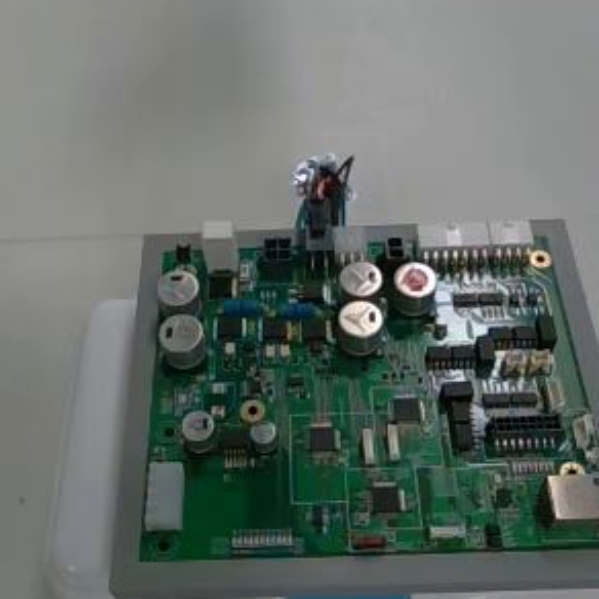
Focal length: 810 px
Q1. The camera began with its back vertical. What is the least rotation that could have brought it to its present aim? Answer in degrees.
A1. 54

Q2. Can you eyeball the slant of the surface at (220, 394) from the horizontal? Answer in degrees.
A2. 3

